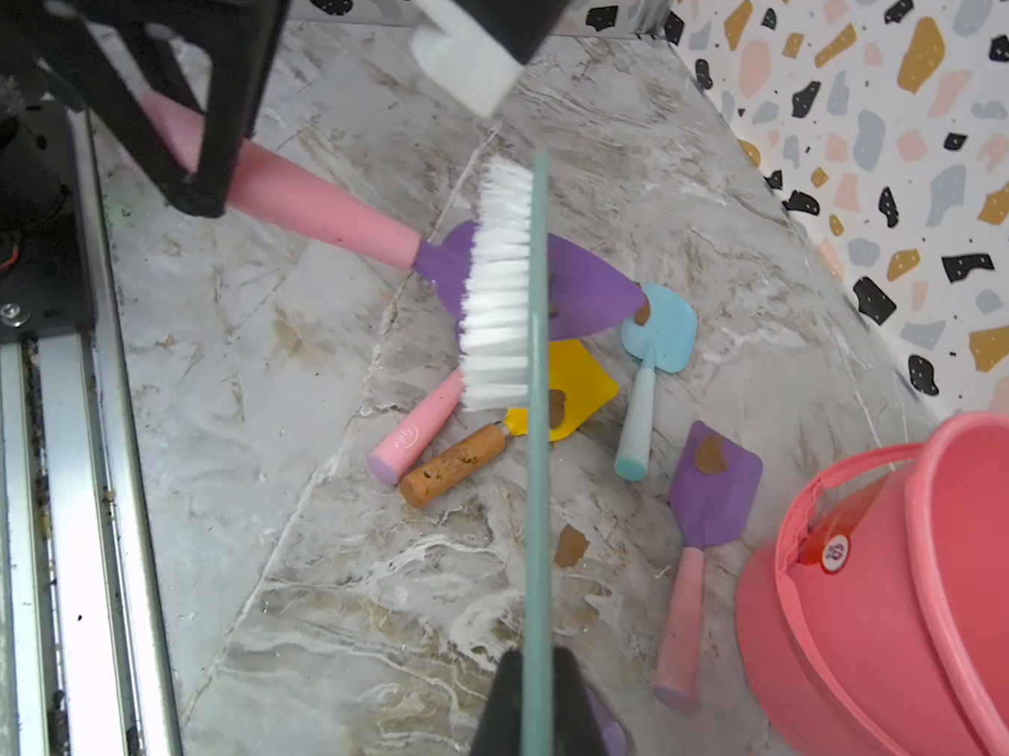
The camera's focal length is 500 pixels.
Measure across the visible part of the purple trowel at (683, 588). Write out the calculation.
True size ≈ 19.7 cm
Opposite edges: (653, 691), (728, 439)
Size in the image = √((728 − 653)² + (691 − 439)²) = 263 px
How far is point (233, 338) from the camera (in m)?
0.36
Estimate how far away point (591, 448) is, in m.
0.41
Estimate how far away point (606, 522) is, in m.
0.38
